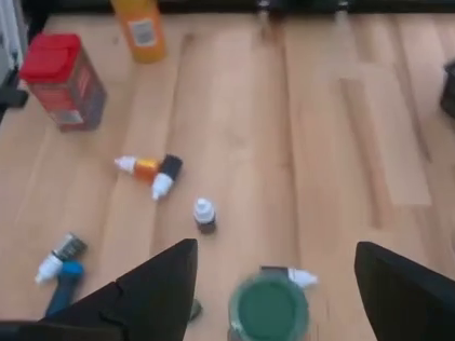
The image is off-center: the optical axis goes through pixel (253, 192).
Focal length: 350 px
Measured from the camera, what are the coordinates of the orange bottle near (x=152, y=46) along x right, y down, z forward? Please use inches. (-4.7, -7.1, 16.9)
